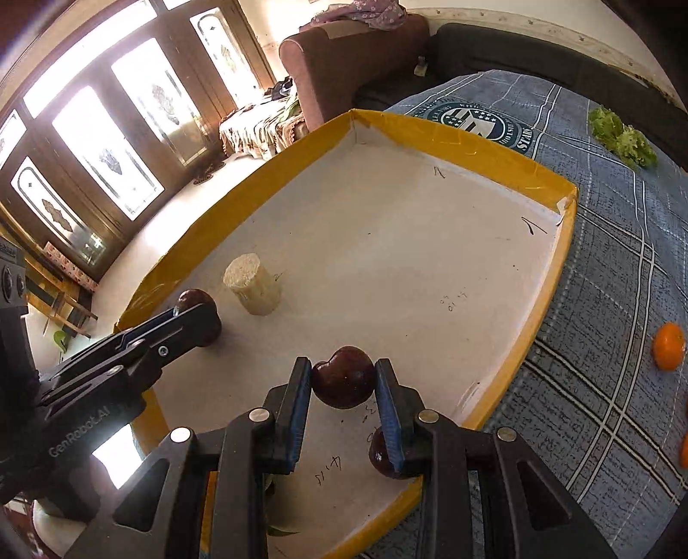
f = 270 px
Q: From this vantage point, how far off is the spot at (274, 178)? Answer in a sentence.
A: The z-distance from the camera to the spot at (274, 178) is 218 mm.
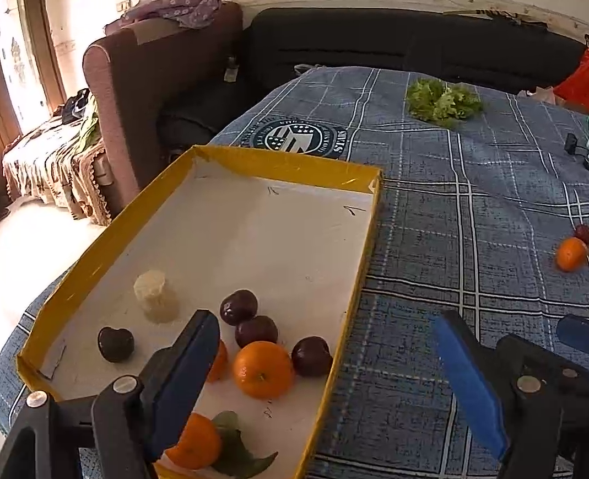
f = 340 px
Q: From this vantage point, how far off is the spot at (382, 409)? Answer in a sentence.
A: The z-distance from the camera to the spot at (382, 409) is 196 mm.
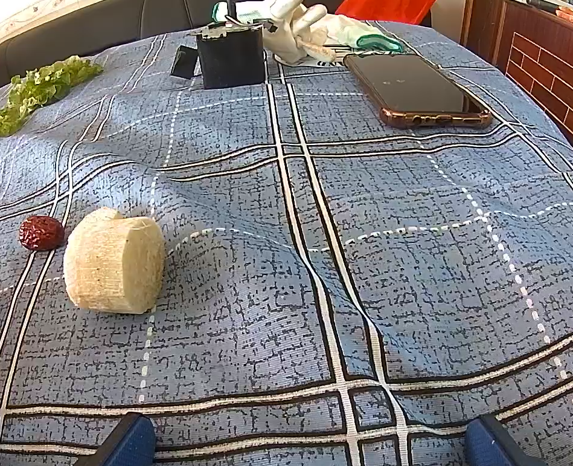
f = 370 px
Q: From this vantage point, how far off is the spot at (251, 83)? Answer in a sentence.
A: The z-distance from the camera to the spot at (251, 83) is 309 mm.
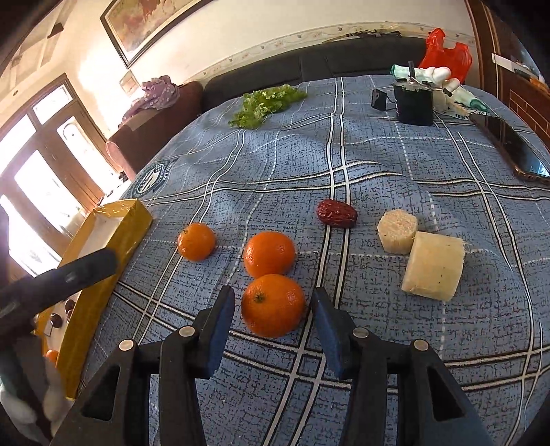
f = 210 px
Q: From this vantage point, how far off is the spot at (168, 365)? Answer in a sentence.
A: The z-distance from the camera to the spot at (168, 365) is 54 mm.
